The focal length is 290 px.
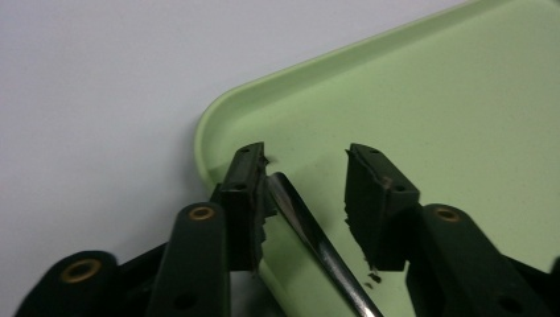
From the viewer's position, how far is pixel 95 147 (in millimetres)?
117

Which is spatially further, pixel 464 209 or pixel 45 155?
pixel 464 209

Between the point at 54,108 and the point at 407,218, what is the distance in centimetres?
14.3

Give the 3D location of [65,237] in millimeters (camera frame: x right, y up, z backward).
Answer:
(-74, -27, -98)

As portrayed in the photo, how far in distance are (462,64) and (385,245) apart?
0.18 meters

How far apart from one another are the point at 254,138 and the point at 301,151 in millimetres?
23

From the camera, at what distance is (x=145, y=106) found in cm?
13.1

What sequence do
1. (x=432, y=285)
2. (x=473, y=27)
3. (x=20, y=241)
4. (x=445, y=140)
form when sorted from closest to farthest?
1. (x=432, y=285)
2. (x=20, y=241)
3. (x=445, y=140)
4. (x=473, y=27)

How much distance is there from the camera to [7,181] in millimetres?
104

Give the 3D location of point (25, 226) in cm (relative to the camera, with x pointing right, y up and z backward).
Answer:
(-8.7, -2.3, -9.8)

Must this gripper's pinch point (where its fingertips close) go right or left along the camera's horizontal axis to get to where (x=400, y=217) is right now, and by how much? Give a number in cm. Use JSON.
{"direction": "right", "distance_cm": 2.2}

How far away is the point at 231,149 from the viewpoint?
12.6 centimetres

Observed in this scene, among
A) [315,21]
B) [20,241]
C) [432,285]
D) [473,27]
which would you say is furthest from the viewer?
[473,27]

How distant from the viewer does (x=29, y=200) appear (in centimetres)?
10.2

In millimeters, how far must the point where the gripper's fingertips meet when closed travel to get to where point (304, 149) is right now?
24

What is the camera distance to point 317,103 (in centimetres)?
15.0

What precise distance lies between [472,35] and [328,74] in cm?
14.1

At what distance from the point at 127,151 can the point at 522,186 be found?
194 mm

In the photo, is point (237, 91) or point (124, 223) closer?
point (124, 223)

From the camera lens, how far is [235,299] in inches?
3.90

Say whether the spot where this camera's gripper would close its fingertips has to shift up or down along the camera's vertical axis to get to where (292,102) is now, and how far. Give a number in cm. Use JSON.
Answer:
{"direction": "up", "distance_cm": 3.6}

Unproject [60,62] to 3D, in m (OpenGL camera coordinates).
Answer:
(-0.104, 0.045, -0.134)

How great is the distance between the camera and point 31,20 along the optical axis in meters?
0.14

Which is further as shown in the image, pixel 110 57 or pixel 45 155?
pixel 110 57

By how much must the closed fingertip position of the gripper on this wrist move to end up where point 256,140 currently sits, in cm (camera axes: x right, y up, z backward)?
(-2.0, 1.6, -1.8)

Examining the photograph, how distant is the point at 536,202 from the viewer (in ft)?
0.48

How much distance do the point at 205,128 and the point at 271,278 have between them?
0.06 meters
